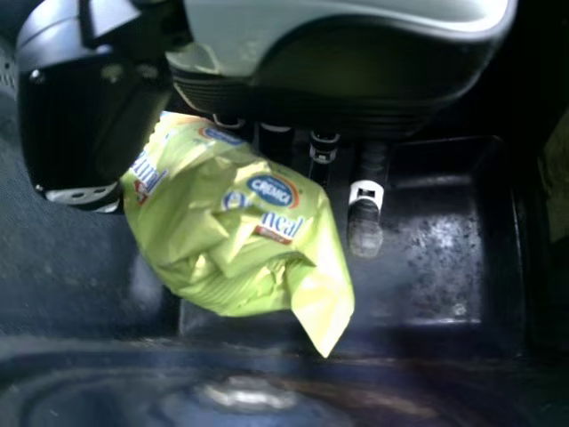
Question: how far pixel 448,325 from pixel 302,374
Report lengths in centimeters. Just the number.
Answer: 12.9

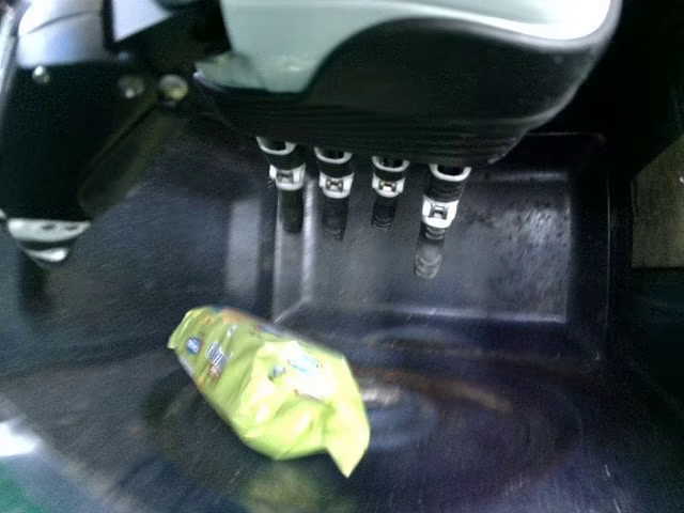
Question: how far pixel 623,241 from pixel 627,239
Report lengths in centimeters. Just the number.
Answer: 1.3

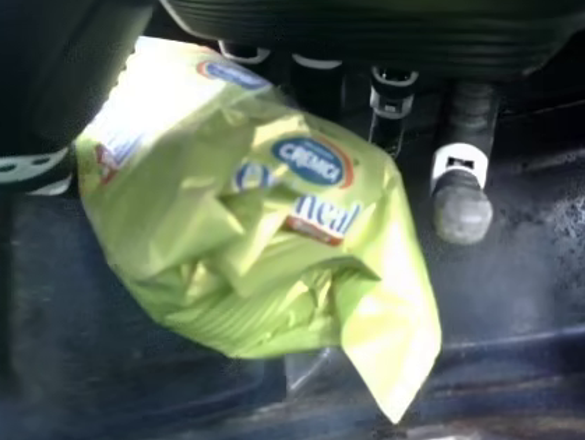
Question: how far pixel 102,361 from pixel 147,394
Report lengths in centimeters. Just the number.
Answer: 3.3

